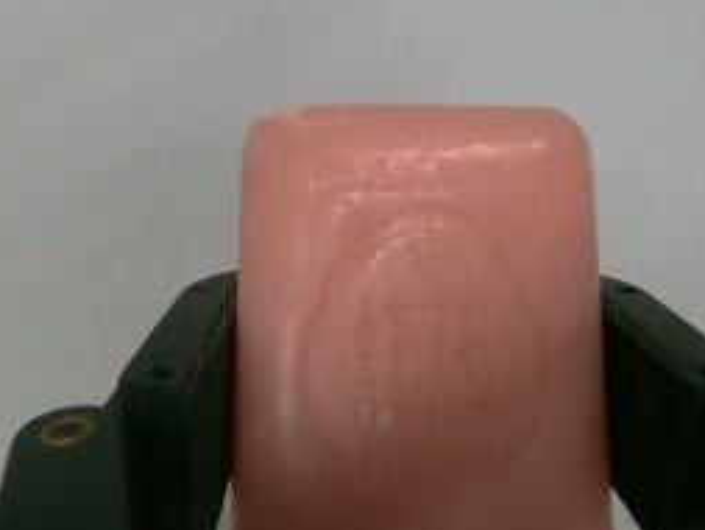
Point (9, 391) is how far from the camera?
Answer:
~14cm
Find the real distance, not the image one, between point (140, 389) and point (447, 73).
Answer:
~13cm
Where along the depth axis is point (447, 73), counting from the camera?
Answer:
~17cm
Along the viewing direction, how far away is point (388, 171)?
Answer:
~8cm
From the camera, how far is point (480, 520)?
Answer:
~8cm
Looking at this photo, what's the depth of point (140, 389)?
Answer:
~7cm
